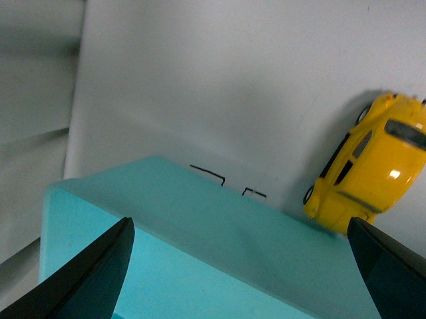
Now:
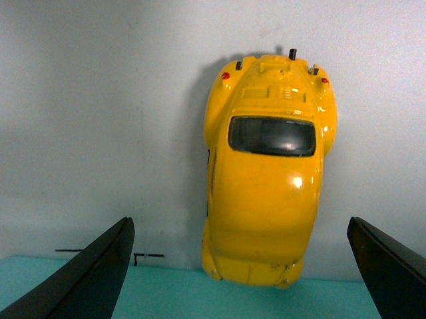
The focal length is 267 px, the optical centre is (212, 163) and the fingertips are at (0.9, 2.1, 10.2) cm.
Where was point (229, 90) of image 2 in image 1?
[387, 106]
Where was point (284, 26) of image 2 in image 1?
[424, 85]
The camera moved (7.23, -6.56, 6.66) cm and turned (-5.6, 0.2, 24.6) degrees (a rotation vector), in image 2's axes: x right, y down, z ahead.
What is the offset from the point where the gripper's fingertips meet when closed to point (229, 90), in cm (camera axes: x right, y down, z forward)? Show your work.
Match in image 1: (387, 106)
Lens distortion: small
Without the rotation = (387, 106) rotated by (5.6, -0.2, -24.6) degrees = (346, 8)
Parallax in x = 346 − 229 = 117 px
Pixels from centre = 346 − 212 = 134 px
Depth = (focal length × move right − pixels from centre × move ahead) / parallax = (267 × 7.23 − 134 × 6.66) / 117 = (1930.41 − 892.44) / 117 = 1037.97 / 117 = 8.9 cm
Right of the camera = (x − centre x) × depth / focal length = (229 − 212) × 8.9 / 267 = 0.6 cm
Down from the camera = (y − centre y) × depth / focal length = (90 − 163) × 8.9 / 267 = -2.4 cm
Offset = (right, down, depth) − fingertips = (0.6, -2.4, 8.9) − (0.9, 2.1, 10.2) = (-0.3, -4.5, -1.3) cm
Is that point where the fingertips would close? no
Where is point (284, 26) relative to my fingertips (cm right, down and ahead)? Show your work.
Match in image 1: (424, 85)
Lens distortion: small
Without the rotation = (424, 85) rotated by (5.6, -0.2, -24.6) degrees = (373, -30)
Parallax in x = 373 − 284 = 89 px
Pixels from centre = 373 − 212 = 161 px
Depth = (focal length × move right − pixels from centre × move ahead) / parallax = (267 × 7.23 − 161 × 6.66) / 89 = (1930.41 − 1072.26) / 89 = 858.15 / 89 = 9.6 cm
Right of the camera = (x − centre x) × depth / focal length = (284 − 212) × 9.6 / 267 = 2.6 cm
Down from the camera = (y − centre y) × depth / focal length = (26 − 163) × 9.6 / 267 = -4.9 cm
Offset = (right, down, depth) − fingertips = (2.6, -4.9, 9.6) − (0.9, 2.1, 10.2) = (1.7, -7.0, -0.6) cm
Is that point where the fingertips would close? no
